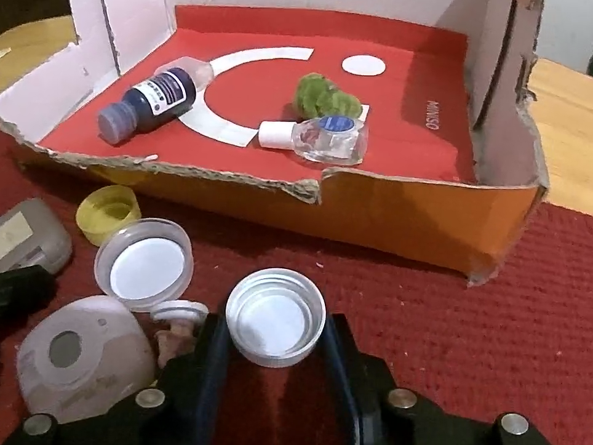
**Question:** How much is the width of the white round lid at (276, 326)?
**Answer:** approx. 3.3 centimeters

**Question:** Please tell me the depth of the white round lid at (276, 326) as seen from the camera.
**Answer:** approx. 12.0 centimeters

